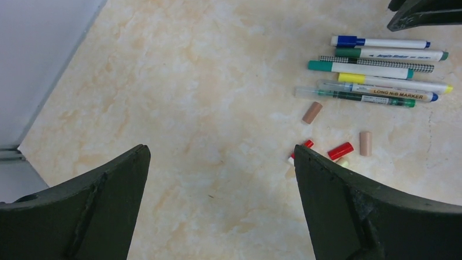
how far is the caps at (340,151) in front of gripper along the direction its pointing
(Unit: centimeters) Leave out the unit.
9.7
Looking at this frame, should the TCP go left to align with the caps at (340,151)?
Nope.
